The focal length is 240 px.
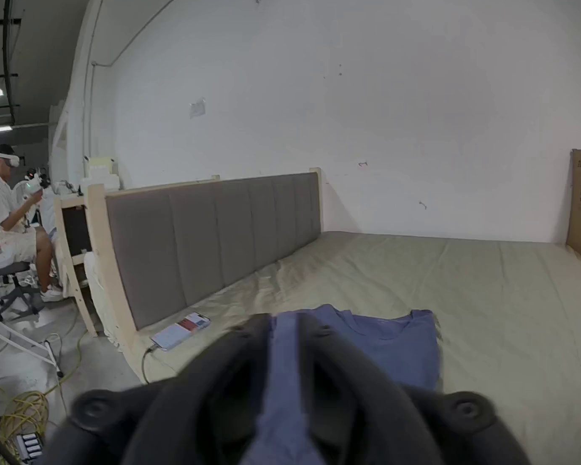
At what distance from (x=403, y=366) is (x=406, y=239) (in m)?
0.882

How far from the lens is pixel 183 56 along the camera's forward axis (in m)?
1.769

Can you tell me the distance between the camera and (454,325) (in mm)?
457

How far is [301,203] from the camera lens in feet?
3.848

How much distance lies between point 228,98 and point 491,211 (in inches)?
74.76

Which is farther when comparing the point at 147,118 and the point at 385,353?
the point at 147,118

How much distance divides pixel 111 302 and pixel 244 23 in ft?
6.634

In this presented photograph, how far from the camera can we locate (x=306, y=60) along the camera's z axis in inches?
48.50

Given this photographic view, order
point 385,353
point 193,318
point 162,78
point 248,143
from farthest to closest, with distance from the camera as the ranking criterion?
1. point 162,78
2. point 248,143
3. point 193,318
4. point 385,353

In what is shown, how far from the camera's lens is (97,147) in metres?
2.940

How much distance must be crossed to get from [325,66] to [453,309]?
1.381 meters

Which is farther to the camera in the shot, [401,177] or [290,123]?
[290,123]

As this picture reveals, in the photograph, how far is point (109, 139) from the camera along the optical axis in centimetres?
308.7

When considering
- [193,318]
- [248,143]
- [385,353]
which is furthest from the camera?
[248,143]

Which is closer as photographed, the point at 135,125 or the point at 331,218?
the point at 331,218

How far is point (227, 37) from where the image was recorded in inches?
57.85

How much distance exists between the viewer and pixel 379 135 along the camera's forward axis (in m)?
1.162

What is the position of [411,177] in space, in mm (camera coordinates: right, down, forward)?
(641, -281, 1135)

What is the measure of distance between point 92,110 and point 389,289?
4.717 metres

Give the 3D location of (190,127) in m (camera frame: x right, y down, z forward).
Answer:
(-0.907, -0.943, 1.898)

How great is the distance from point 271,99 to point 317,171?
603 mm

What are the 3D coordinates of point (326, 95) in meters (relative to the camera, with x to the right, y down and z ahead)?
(0.220, -0.802, 1.244)

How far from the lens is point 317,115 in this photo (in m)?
1.306
